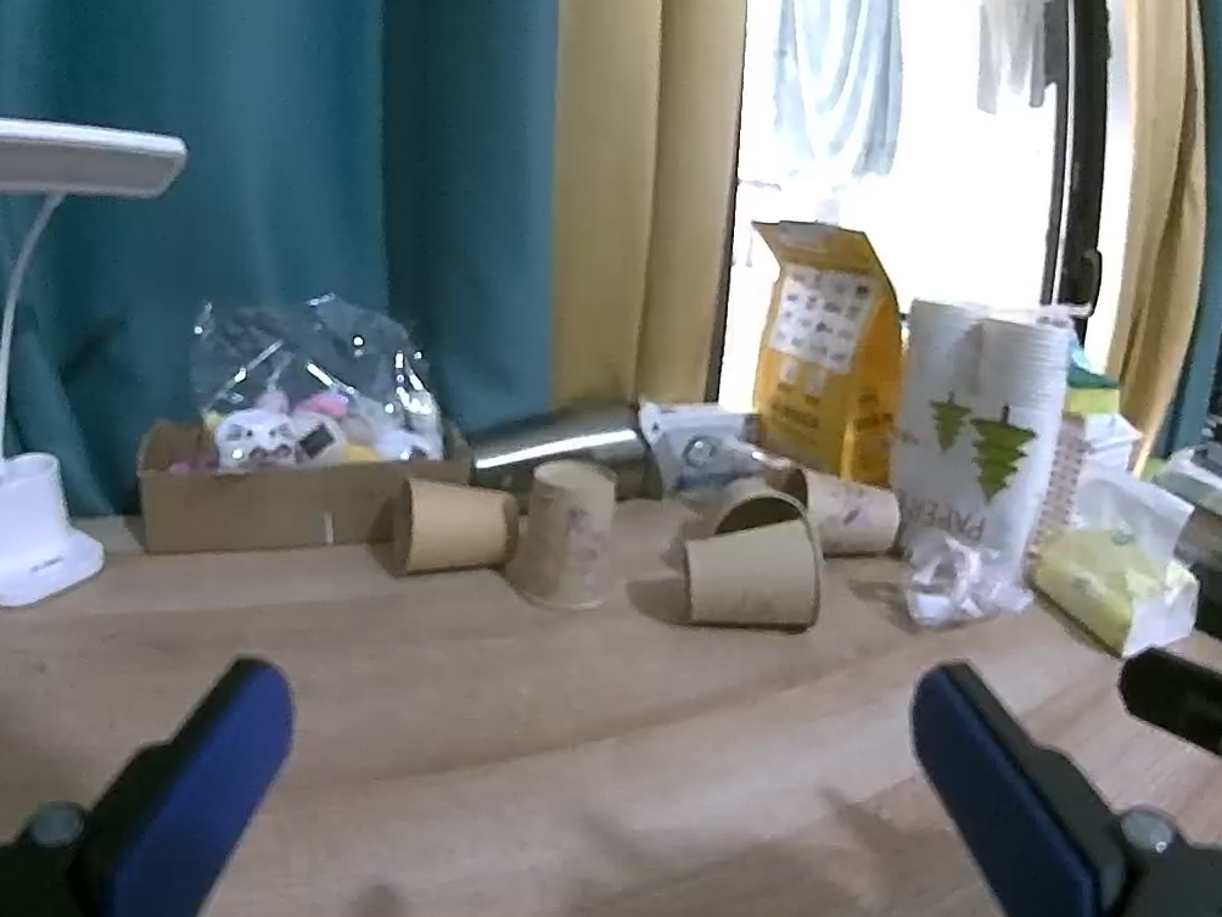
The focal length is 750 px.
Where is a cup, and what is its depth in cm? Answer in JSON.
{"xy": [558, 565], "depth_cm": 49.6}
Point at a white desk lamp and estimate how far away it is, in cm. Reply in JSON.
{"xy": [24, 548], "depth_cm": 41.9}
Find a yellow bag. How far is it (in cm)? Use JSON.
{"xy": [829, 351], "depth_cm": 62.8}
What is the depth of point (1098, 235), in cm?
113.6
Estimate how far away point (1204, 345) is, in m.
0.988
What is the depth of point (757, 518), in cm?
53.2
